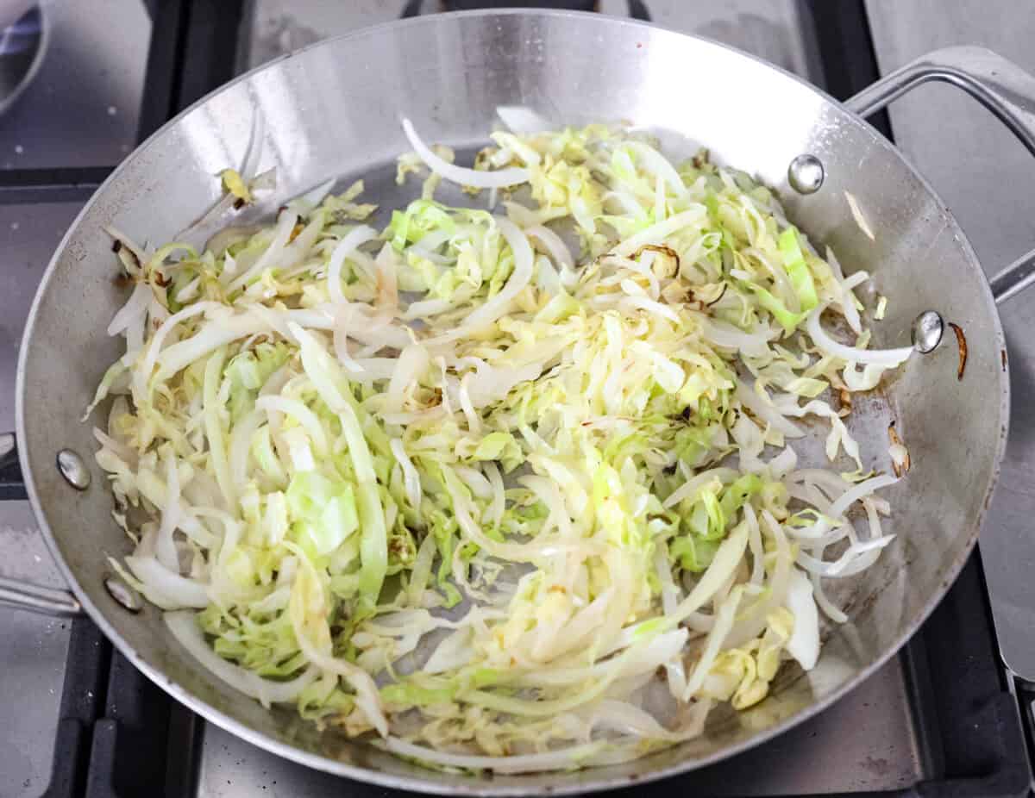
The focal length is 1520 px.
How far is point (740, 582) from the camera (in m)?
0.49
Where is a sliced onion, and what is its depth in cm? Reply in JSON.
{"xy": [231, 670], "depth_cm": 46.9}
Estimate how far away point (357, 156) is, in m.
0.59
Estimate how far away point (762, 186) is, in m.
0.57
